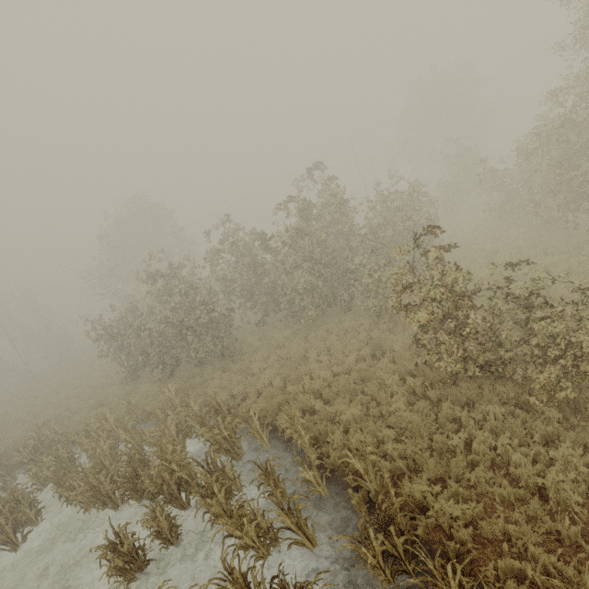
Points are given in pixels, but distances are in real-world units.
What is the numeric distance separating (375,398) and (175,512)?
6.90 meters

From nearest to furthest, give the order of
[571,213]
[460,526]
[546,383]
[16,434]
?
[460,526]
[546,383]
[571,213]
[16,434]

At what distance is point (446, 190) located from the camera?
24266 mm

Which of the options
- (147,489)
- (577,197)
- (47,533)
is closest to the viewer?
(147,489)

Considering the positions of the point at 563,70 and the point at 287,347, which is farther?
the point at 563,70

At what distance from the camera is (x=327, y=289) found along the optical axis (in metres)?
13.8

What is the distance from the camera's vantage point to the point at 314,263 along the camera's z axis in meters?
14.0

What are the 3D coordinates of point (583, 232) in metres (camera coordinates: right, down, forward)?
(12.75, -2.74, 12.97)

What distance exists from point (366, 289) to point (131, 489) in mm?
11070

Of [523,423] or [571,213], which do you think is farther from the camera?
[571,213]

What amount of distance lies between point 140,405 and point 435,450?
1334cm

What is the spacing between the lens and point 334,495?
6969mm

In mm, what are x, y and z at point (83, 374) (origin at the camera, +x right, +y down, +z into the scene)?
(-18781, 7079, 26188)

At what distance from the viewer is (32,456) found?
13352 mm

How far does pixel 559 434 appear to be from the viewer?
6117 mm

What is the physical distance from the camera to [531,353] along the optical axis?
22.0ft

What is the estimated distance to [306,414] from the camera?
996 centimetres

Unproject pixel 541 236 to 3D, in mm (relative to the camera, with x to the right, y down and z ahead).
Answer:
(12789, -2977, 15242)

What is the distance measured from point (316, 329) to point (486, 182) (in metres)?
14.1

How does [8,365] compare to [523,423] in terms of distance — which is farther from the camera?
[8,365]

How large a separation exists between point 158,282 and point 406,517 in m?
15.9
